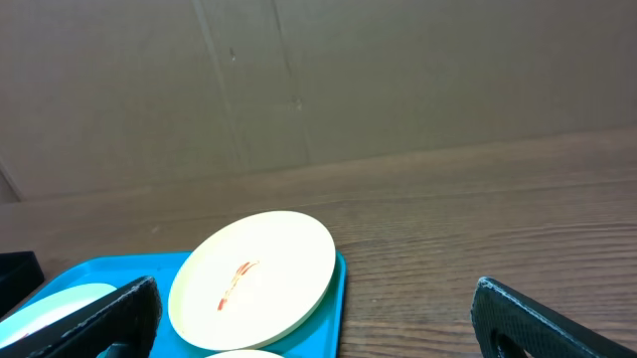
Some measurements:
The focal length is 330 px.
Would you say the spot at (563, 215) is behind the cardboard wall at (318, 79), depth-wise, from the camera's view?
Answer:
No
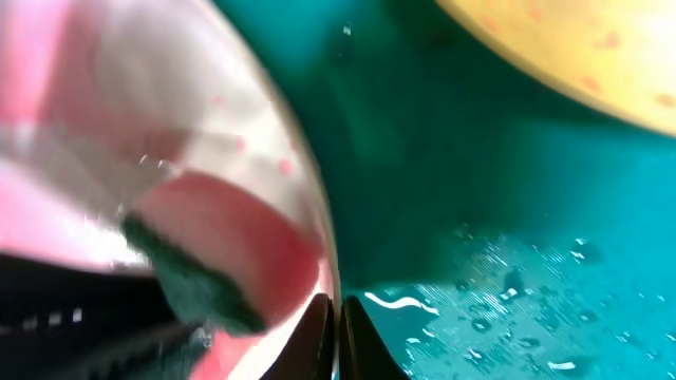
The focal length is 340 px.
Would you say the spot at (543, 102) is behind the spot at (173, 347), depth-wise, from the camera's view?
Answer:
No
